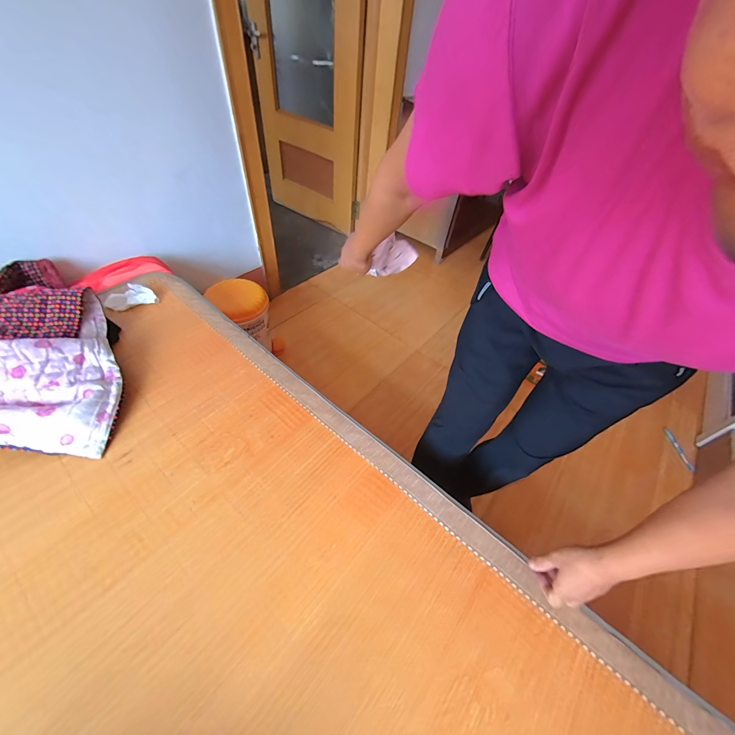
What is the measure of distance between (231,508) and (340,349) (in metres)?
0.928

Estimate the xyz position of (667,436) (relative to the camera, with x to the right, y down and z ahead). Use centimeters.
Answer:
(123.8, 28.3, 129.7)

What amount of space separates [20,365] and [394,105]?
1899 millimetres

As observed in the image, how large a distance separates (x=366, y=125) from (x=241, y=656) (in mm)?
2105

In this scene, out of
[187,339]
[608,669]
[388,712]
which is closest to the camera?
[388,712]

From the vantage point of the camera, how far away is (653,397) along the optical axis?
500 millimetres

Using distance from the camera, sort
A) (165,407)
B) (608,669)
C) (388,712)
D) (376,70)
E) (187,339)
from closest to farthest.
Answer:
(388,712) → (608,669) → (165,407) → (187,339) → (376,70)

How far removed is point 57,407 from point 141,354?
0.218m

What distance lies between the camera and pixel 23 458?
0.609m

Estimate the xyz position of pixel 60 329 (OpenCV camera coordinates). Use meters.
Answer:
(-0.711, -0.088, 0.728)

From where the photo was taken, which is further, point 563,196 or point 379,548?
point 379,548

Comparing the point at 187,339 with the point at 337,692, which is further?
the point at 187,339

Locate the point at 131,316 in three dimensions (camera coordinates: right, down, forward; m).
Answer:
(-0.666, -0.145, 0.887)

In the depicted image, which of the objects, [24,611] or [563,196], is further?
[24,611]

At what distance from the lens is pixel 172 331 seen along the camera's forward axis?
0.870m

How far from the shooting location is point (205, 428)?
0.695m

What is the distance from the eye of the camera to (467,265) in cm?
197.0

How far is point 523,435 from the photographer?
24.62 inches

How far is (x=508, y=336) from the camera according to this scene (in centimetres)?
55.0

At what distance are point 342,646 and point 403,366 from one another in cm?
106.6

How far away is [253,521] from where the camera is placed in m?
0.588

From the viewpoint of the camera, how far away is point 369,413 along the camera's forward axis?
124.2 centimetres

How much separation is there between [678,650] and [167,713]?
4.263 ft
